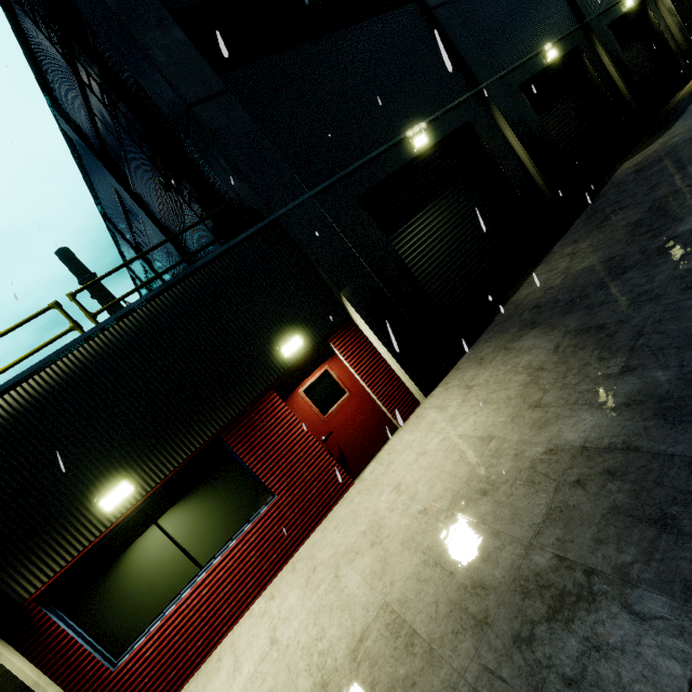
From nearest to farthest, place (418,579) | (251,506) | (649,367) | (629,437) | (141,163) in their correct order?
(629,437) → (418,579) → (649,367) → (251,506) → (141,163)

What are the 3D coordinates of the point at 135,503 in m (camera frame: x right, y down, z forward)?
(-3.24, 2.43, 5.34)

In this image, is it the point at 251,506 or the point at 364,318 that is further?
the point at 364,318

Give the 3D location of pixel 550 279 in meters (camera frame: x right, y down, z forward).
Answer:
(4.90, -1.59, 8.28)

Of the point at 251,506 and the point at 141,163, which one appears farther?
the point at 141,163

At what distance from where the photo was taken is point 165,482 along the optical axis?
5535mm

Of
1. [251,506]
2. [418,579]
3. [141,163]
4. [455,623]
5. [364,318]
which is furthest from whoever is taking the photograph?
[141,163]

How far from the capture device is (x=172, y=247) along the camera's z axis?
1373cm

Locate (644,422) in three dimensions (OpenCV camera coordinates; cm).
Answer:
(306, 78, 354)

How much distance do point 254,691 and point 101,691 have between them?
2.53 metres

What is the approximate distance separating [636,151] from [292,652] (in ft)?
58.3

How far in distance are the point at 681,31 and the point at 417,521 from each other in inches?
1057

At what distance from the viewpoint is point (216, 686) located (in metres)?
4.62

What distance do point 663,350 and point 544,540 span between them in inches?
109

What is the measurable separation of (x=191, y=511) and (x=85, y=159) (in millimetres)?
16840

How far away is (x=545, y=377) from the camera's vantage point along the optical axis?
5.28 meters

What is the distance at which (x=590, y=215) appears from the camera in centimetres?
1018

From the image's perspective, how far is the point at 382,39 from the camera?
9102 millimetres

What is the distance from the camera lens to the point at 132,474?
5379mm

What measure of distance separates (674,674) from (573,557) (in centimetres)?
91

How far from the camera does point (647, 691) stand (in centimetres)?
208

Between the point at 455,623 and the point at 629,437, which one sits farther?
the point at 629,437

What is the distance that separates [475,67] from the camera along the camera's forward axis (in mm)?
10125
